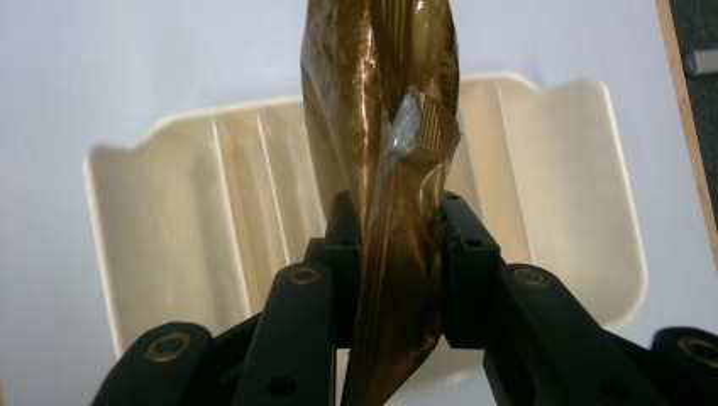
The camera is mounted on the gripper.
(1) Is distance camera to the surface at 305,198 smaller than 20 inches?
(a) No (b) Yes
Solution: (b) Yes
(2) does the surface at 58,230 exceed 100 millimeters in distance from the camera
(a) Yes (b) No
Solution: (a) Yes
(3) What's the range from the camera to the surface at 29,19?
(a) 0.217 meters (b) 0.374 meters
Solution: (a) 0.217 meters
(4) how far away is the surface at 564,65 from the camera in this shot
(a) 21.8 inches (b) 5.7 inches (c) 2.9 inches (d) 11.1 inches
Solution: (d) 11.1 inches
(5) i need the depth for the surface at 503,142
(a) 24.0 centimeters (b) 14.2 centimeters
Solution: (a) 24.0 centimeters
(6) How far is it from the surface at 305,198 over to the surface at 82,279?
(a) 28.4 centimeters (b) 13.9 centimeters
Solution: (b) 13.9 centimeters
